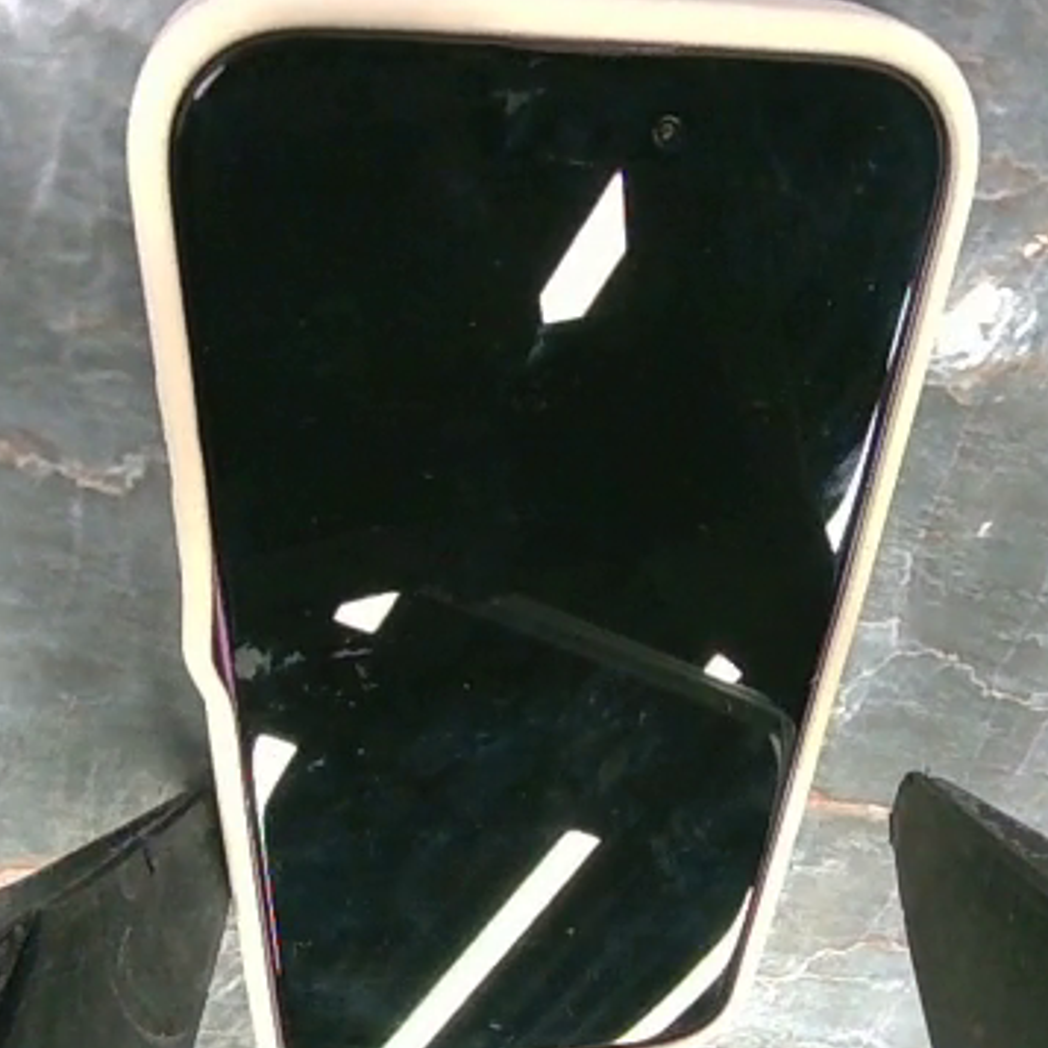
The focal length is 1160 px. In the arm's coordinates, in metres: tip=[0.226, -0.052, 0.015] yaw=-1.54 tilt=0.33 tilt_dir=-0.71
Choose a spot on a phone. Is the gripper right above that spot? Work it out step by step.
Phone: at (547, 280)
Going straight down, the gripper lands at: (556, 795)
Gap right in the image ≈ 0.000 m
Gap up in the image ≈ 0.068 m
Image right, in the arm's axes = (cos(yaw), sin(yaw)) = (cos(-1.54), sin(-1.54)) = (0.031, -1.000)
Image up, in the arm's axes = (-sin(yaw), cos(yaw)) = (1.000, 0.031)
Move = gap right × image right + gap up × image up = 0.000 × (0.031, -1.000) + 0.068 × (1.000, 0.031) = (0.068, 0.002) m
Goal = tip + move = (0.226, -0.052) + (0.068, 0.002) = (0.294, -0.050) m
Distance to move = √(0.068² + 0.002²) = 0.068 m
Lined up (within 0.02 m)? 0.068 ≥ 0.02, so no
